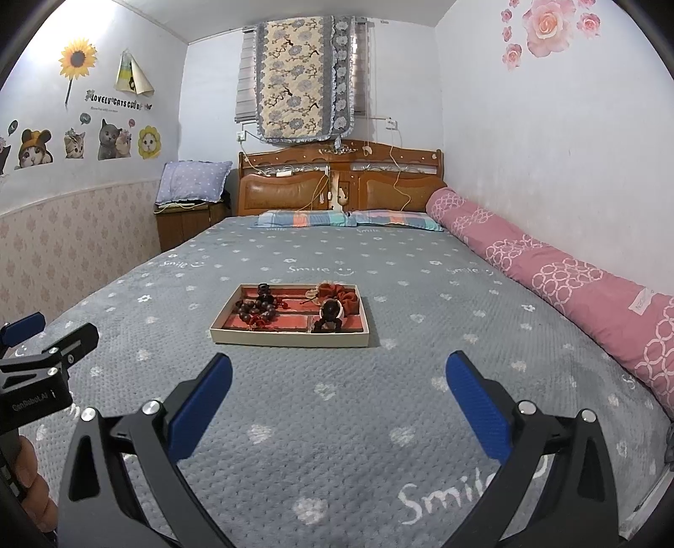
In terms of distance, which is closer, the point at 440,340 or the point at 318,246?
the point at 440,340

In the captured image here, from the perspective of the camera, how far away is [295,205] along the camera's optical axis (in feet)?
6.664

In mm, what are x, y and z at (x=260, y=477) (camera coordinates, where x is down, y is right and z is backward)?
(244, -94, -236)

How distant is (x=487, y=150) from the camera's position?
1315 mm

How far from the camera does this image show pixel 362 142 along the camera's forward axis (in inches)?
79.29

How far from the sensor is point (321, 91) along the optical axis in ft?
5.954

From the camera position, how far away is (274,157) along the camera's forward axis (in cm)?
206.3

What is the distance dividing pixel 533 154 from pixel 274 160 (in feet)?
6.431

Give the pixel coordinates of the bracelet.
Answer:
[255,310]

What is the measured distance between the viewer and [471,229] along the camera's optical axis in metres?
1.293

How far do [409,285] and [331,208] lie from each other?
1410 mm

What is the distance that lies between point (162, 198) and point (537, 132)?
8.769ft

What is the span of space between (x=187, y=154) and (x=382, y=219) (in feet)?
6.531

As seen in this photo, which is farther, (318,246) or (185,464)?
(318,246)

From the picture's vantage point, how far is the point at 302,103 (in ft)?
6.068

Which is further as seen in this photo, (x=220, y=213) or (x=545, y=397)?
(x=220, y=213)

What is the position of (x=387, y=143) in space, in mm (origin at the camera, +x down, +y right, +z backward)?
(-1163, 434, -2031)

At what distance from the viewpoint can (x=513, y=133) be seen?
100.8cm
